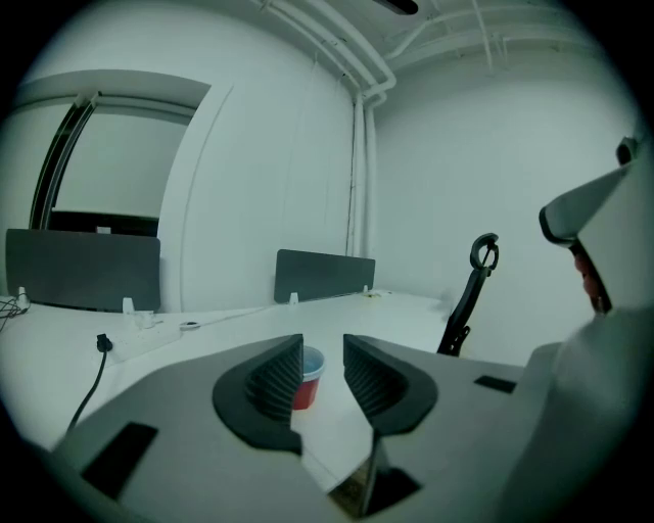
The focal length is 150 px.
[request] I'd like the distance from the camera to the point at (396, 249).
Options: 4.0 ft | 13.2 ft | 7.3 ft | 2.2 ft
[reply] 4.0 ft
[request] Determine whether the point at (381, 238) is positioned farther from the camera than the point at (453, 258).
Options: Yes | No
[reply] Yes
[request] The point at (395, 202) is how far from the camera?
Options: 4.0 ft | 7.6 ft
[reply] 4.0 ft
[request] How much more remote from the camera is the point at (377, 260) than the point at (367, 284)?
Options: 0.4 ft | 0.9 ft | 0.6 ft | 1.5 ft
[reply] 0.6 ft
